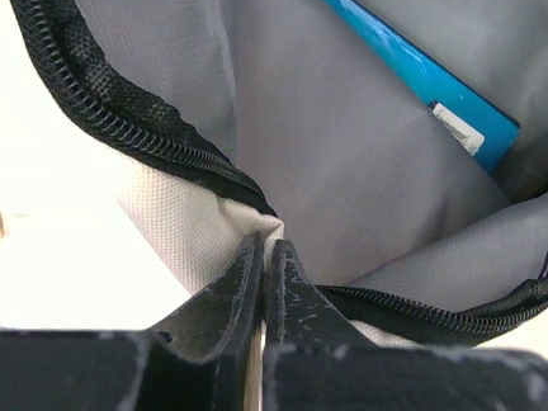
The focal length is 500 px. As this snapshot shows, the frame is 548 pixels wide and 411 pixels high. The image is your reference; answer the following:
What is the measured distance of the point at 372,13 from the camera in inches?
9.69

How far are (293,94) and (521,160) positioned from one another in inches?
5.15

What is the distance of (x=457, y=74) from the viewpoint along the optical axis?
24.9 cm

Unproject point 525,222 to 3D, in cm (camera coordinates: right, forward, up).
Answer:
(11.5, 22.1, -0.8)

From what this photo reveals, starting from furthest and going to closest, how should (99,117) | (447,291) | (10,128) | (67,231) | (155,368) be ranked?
(67,231) > (10,128) > (447,291) > (99,117) > (155,368)

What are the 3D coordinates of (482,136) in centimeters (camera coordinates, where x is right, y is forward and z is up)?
(10.9, 25.3, 3.6)

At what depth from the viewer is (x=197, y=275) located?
5.93 inches

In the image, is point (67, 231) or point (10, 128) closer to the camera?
point (10, 128)

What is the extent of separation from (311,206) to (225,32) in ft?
0.305

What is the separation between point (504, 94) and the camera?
0.830 ft

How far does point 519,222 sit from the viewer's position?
0.728 ft

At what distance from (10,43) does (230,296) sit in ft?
0.642

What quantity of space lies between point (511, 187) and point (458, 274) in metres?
0.081

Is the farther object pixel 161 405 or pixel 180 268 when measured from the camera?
pixel 180 268

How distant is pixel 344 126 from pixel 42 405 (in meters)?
0.226

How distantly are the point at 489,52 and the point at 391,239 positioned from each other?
0.354 ft

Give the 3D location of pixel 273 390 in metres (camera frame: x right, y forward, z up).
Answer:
(0.000, 0.033, -0.012)

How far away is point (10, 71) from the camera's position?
0.231 meters

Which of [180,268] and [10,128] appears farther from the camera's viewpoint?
[10,128]

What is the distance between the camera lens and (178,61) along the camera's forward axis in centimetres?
20.6

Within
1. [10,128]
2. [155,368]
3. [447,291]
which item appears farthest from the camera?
[10,128]

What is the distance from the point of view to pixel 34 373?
3.3 cm

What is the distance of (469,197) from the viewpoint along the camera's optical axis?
0.252 m
